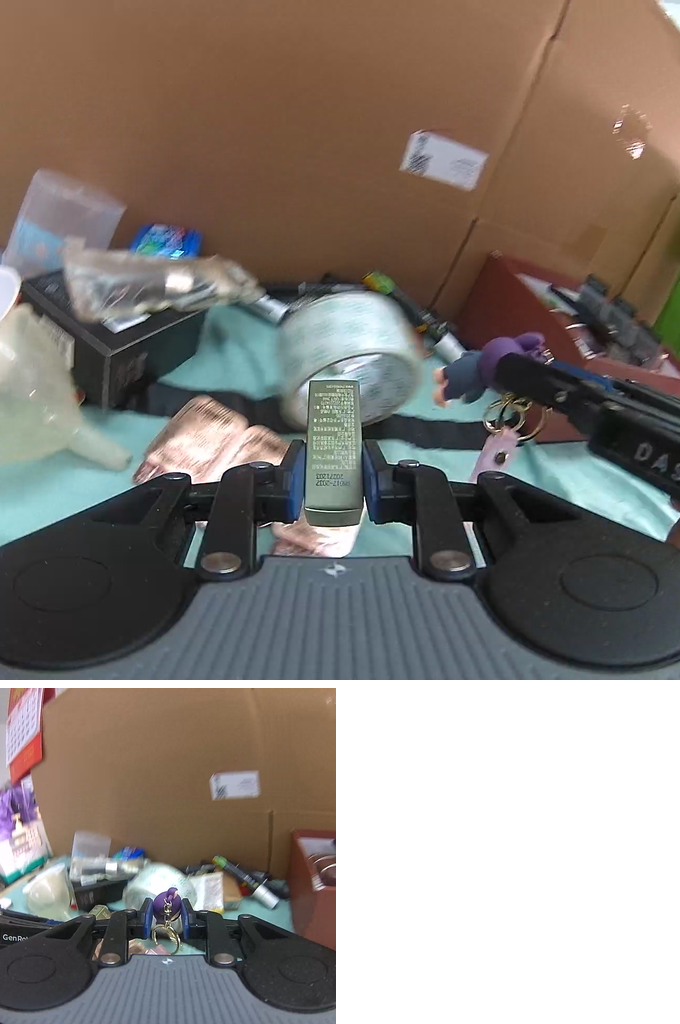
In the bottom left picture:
The Euclidean distance from the spot at pixel <127, 791> to the red-brown box at <328, 907> measures 15 inches.
Between the red-brown box at <328, 907> and the spot at pixel <293, 937>, the more distant from the lens is the red-brown box at <328, 907>.
Measured point to point, the spot at pixel <286, 881> and the spot at pixel <264, 771> are 8 inches apart.
The z-distance from the camera to the spot at pixel <239, 739> is 10 inches.
